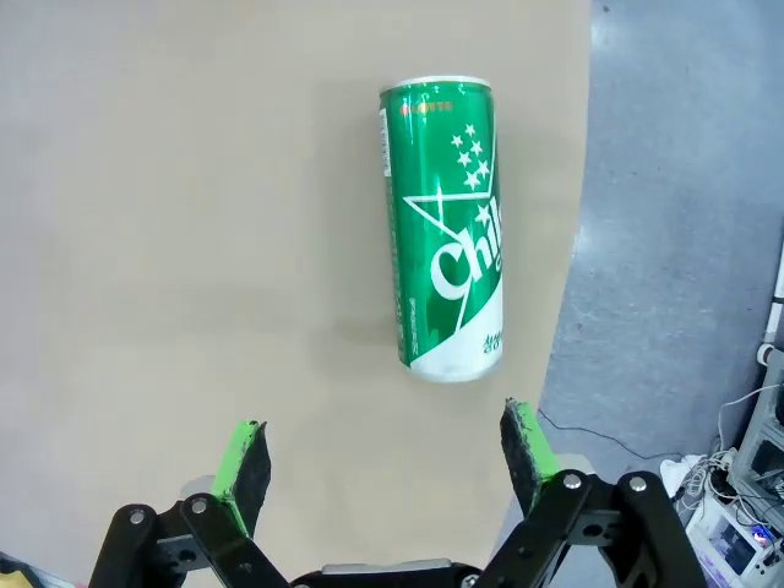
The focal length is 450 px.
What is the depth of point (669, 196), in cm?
112.0
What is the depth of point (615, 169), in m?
1.087
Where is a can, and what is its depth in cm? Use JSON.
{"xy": [439, 152], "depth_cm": 17.7}
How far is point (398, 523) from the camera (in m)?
0.293
